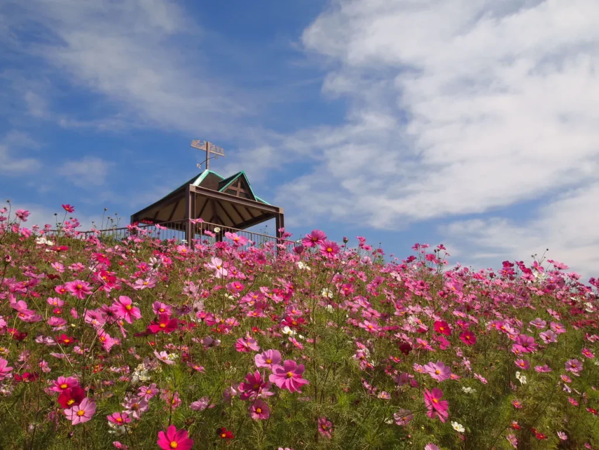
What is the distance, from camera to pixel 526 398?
295 cm

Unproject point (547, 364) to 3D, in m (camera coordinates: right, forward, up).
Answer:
(2.28, 3.81, -1.28)

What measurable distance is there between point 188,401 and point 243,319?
2.85ft

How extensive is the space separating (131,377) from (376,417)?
1.31m

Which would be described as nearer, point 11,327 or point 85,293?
point 85,293

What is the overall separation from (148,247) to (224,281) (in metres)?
4.50

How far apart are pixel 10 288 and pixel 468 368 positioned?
3073 mm

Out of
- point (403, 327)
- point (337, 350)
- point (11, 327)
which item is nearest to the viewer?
point (337, 350)

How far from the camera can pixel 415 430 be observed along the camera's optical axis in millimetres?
2141

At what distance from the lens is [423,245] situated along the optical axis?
5.96m

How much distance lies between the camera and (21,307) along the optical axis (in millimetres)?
2229

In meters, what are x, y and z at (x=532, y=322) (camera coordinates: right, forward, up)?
(1.81, 3.22, -0.76)

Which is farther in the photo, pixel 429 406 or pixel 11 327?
pixel 11 327

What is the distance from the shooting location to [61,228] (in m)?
6.41

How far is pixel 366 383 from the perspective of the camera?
2.48 metres

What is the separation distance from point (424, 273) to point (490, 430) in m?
3.76

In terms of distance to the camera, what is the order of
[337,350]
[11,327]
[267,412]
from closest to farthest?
[267,412], [337,350], [11,327]

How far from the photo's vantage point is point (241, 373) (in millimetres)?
2217

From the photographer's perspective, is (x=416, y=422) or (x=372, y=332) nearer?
(x=416, y=422)

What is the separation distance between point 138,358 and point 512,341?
284 cm

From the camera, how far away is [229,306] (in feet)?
10.4

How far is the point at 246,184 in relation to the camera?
587 inches

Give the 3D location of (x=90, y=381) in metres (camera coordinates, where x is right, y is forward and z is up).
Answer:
(-1.01, 2.01, -0.76)
